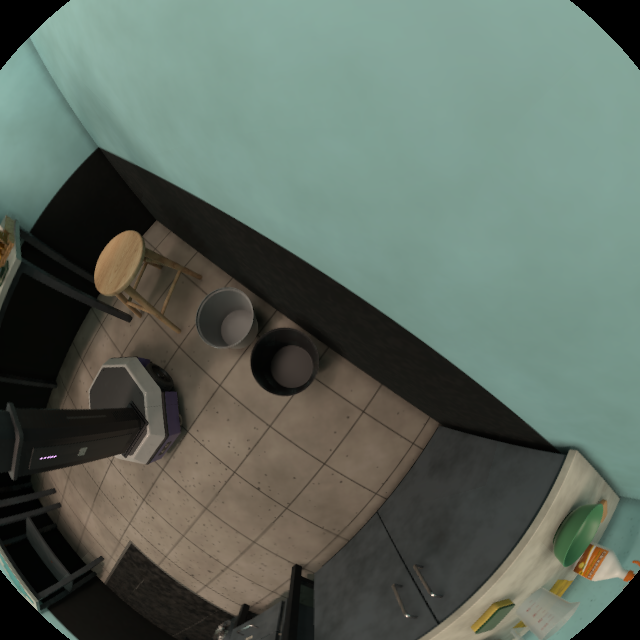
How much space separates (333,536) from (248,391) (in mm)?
849

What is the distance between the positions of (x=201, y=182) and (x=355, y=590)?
1272mm

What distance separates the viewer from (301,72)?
11.8 centimetres

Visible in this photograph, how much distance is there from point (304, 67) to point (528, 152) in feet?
0.54

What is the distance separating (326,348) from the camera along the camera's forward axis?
1.11 m

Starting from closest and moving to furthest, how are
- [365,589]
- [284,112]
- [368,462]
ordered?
[284,112] < [365,589] < [368,462]

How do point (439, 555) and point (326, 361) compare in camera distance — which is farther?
point (326, 361)

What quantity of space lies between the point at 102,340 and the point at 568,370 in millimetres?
1871

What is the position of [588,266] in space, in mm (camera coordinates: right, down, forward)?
(196, -39, 97)

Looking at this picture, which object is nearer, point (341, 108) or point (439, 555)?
point (341, 108)

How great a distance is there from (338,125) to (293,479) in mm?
1194

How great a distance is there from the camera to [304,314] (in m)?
0.84

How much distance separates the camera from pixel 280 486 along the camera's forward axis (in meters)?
0.94

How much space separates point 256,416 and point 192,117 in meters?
1.08

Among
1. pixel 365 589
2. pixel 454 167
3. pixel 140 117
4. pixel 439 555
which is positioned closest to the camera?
pixel 454 167

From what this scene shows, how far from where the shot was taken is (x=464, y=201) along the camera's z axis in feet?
0.48

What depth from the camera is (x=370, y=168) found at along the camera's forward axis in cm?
17.9

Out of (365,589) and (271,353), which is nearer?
(365,589)

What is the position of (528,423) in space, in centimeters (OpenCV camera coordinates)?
(45.2, 22.4, 36.0)

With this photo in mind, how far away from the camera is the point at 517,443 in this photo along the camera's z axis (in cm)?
50.6

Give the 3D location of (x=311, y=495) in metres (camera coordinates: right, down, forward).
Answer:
(-0.039, 0.808, 0.926)

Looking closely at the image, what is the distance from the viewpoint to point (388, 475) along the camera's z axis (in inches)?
37.56

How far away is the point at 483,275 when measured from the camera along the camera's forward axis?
0.638 ft
